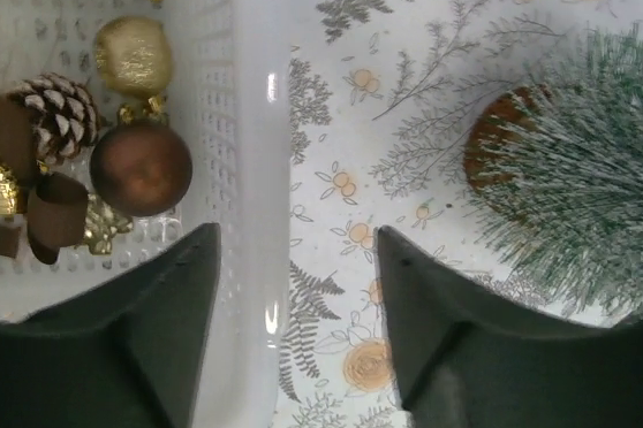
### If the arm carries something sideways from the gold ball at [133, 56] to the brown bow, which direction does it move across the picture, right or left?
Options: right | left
left

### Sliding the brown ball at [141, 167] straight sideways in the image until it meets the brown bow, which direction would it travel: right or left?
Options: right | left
left

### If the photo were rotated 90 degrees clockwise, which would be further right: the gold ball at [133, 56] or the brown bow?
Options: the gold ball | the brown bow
the gold ball

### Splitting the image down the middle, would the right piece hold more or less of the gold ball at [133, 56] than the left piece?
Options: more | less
less

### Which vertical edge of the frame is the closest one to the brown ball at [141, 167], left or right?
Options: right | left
left

